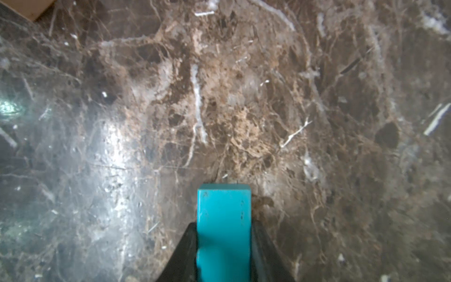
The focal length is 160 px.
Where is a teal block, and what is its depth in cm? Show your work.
Pixel: (223, 260)
Endpoints: (197, 232), (250, 233)
Apparent size = sqrt((250 - 197)**2 + (233 - 232)**2) = 53 px
True size ~ 2.9 cm
Distance from the camera = focal length * true size / apparent size = 160 * 2.9 / 53 = 8.8 cm
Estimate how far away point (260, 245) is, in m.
0.074
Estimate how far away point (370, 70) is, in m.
0.104
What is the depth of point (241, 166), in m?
0.101
